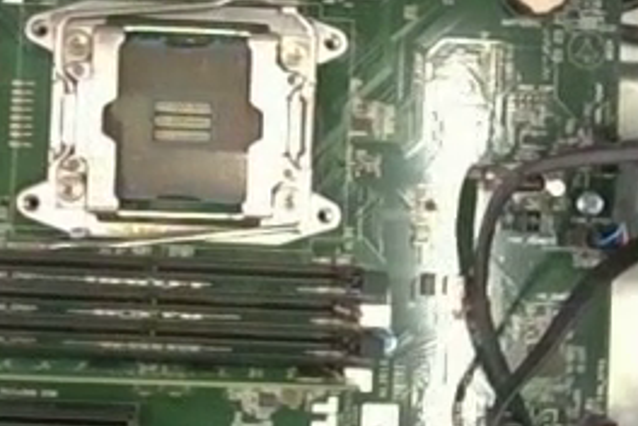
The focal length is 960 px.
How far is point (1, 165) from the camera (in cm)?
30.9
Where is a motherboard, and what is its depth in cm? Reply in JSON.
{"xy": [107, 127], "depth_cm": 30.7}
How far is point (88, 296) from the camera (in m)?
0.307
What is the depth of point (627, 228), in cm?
31.8
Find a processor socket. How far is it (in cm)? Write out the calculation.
Pixel: (182, 102)
Opposite edges: (52, 115), (312, 123)
Size in pixels = sqrt((312 - 52)^2 + (123 - 115)^2) = 260 px
True size: about 8.4 cm
Distance = focal length * true size / size in pixels = 960 * 8.4 / 260 = 31.0 cm
